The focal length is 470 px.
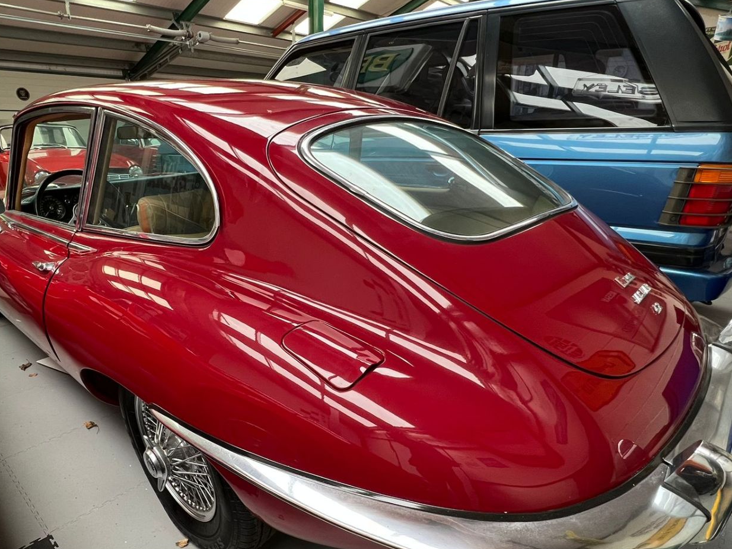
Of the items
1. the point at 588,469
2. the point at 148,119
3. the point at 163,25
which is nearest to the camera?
the point at 588,469

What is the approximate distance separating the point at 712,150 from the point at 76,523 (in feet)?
10.0

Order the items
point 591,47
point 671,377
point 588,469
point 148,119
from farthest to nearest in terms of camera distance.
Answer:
1. point 591,47
2. point 148,119
3. point 671,377
4. point 588,469

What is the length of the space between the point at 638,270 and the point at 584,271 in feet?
1.03

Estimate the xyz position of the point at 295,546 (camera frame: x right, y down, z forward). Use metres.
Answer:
(-0.26, 0.97, 1.55)

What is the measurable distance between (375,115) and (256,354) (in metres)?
0.96

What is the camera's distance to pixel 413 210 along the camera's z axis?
1274mm

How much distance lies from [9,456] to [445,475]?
2.10 meters

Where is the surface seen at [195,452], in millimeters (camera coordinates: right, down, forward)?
(-540, 562, 1379)

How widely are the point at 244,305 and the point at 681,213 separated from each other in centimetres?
215

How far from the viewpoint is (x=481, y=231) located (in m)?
1.30

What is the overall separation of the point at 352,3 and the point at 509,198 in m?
14.2

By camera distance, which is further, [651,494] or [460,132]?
[460,132]

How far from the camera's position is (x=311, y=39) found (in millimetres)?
4055

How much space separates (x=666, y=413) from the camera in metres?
1.11

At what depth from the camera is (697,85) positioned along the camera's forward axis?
7.84ft

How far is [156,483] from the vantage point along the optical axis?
161 centimetres

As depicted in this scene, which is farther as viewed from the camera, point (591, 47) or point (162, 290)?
point (591, 47)

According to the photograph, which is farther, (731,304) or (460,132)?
(731,304)

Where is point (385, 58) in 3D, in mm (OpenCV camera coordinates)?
(110, -1498, 3557)

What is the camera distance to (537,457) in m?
0.89

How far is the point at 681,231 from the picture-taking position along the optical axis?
7.81 ft

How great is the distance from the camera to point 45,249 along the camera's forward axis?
1717 millimetres
